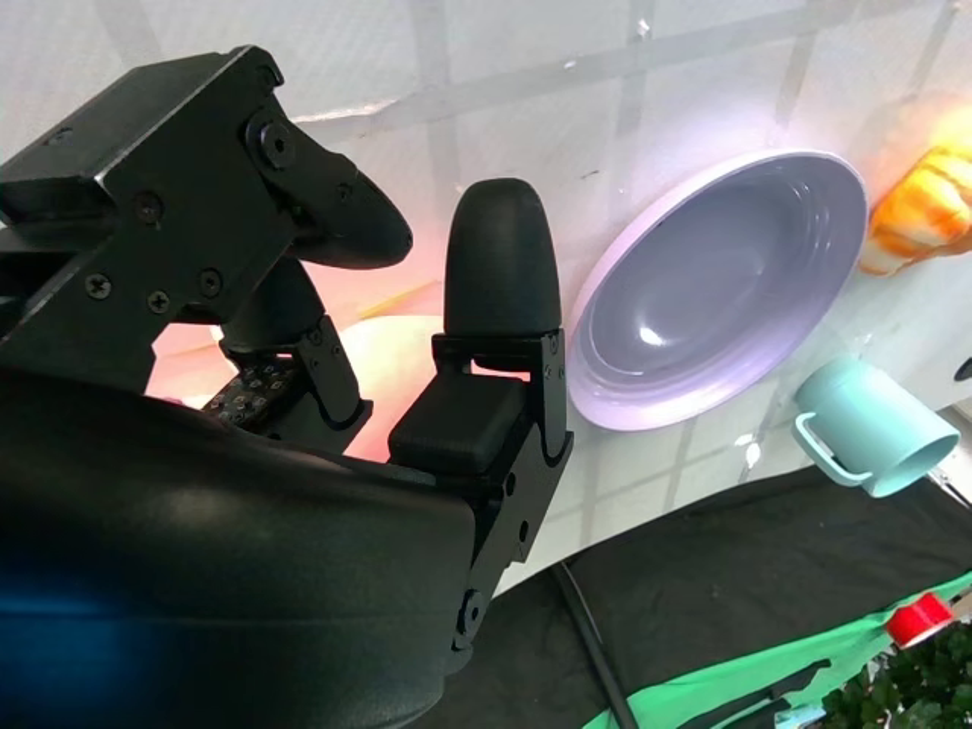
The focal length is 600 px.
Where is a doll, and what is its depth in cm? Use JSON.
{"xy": [378, 342], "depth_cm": 28.0}
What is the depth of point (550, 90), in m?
0.245
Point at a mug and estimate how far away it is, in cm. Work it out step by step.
Position in the image: (872, 426)
Endpoints: (830, 478), (901, 386)
Apparent span = sqrt((901 - 830)**2 + (478 - 386)**2) = 116 px
Real span ~ 9.0 cm
Distance = focal length * real span / apparent span = 600 * 9.0 / 116 = 46.6 cm
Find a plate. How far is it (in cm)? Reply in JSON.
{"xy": [720, 287], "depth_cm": 36.6}
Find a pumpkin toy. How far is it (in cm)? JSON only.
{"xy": [918, 205], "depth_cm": 34.1}
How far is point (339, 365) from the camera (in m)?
0.141
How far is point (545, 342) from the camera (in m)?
0.135
